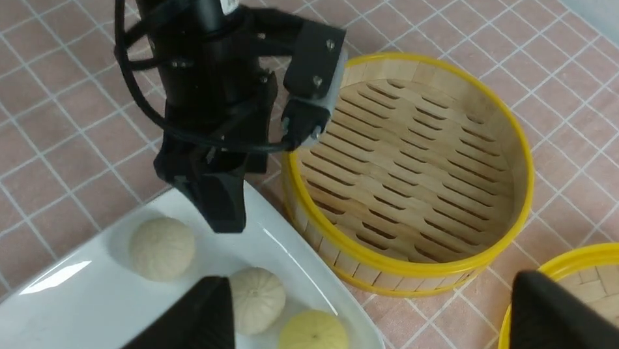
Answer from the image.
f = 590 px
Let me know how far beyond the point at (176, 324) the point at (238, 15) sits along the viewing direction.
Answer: 25.6 cm
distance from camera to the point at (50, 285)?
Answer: 49.0 cm
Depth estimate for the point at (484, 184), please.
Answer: 55.5 cm
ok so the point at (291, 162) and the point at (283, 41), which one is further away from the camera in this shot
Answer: the point at (291, 162)
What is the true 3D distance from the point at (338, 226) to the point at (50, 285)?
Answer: 23.8 cm
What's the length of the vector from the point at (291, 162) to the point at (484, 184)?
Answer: 18.9 cm
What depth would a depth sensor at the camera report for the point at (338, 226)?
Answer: 52.3 cm
